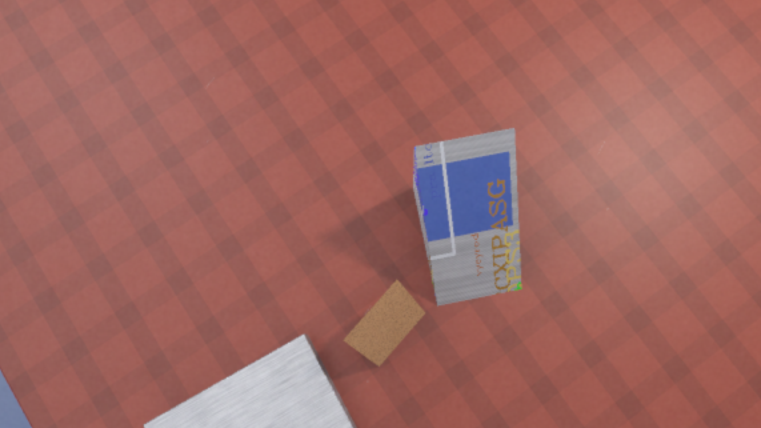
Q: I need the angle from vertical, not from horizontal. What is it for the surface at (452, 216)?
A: 44°
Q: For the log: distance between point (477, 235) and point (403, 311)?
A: 6 cm
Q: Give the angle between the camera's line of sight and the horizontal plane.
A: 77°
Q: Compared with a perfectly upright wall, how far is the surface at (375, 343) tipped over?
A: 23°
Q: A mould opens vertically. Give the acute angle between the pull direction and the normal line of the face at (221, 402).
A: 0°
